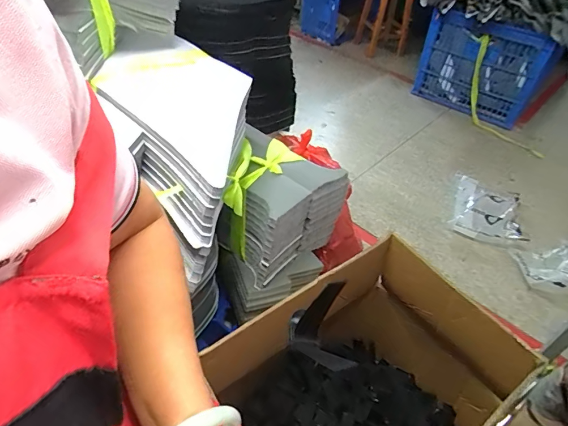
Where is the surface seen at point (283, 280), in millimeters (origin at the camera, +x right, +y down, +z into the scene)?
(-1, 155, 923)

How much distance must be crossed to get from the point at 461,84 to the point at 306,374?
1907 mm

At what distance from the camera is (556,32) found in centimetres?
188.6

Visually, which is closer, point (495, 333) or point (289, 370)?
point (495, 333)

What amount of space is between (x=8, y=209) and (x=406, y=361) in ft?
3.285

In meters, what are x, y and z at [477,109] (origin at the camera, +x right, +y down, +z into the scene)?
(1.066, -0.568, 2.183)

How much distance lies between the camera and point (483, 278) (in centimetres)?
139.2

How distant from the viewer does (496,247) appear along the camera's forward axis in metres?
1.474

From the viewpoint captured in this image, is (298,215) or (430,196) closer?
(298,215)

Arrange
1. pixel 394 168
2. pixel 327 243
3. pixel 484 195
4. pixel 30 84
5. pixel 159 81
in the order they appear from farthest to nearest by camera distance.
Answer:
pixel 394 168, pixel 484 195, pixel 327 243, pixel 159 81, pixel 30 84

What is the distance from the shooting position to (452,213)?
5.106 feet

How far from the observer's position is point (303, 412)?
2.674 feet

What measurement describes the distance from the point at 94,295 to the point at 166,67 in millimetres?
693

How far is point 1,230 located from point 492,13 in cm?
225.5

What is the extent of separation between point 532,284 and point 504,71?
1196 millimetres

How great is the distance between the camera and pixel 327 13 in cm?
259.1

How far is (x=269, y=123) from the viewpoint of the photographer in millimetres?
1163

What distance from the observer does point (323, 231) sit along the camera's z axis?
964 mm

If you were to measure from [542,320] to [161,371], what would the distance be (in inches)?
53.60

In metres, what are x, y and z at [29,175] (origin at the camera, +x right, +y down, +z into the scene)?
(-0.102, -0.015, 0.161)

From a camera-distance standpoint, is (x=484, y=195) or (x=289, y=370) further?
(x=484, y=195)

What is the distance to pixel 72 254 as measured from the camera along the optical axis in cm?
18.5

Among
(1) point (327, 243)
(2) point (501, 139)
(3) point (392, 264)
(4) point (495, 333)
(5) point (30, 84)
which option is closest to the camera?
(5) point (30, 84)
